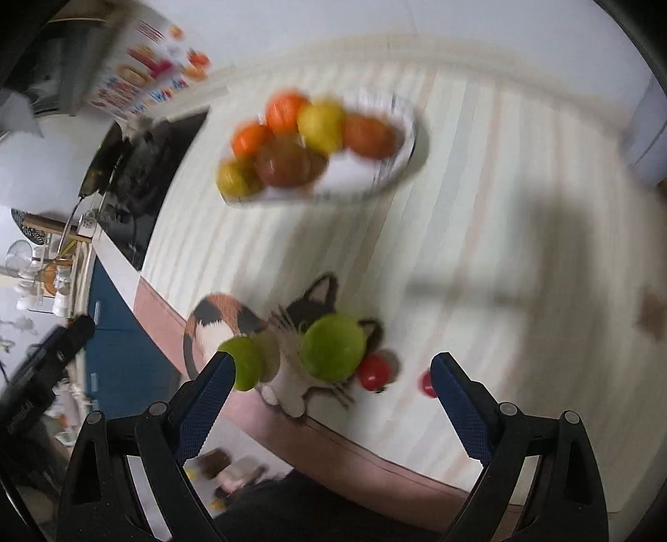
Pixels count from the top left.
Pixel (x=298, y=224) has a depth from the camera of 28.9 cm.
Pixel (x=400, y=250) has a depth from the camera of 23.9 cm.
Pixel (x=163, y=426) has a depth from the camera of 6.1 cm.
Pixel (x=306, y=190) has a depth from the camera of 27.6 cm.
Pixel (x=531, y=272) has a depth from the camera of 18.5 cm.
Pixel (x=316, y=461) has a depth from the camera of 24.0 cm.
